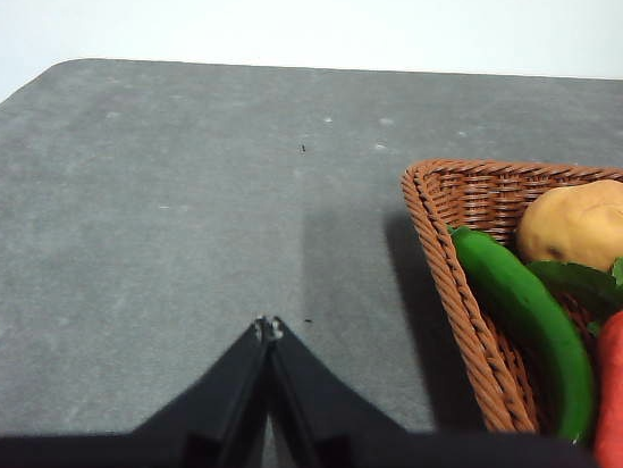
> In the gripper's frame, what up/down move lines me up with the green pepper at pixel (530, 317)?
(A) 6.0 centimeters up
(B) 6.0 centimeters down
(B)
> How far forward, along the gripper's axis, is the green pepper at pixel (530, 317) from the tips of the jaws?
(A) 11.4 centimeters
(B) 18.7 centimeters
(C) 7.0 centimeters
(A)
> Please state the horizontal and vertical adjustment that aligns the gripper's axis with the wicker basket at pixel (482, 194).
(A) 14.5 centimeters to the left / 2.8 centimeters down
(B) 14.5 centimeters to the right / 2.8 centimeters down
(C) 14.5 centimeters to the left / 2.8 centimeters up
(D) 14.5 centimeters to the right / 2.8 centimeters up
(B)
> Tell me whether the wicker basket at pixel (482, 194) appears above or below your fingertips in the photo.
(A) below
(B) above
(B)
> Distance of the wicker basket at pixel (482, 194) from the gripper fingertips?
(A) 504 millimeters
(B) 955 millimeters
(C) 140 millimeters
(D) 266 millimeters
(D)
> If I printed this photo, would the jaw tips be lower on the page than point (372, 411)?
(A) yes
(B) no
(B)
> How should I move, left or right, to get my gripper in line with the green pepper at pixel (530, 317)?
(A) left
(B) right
(B)
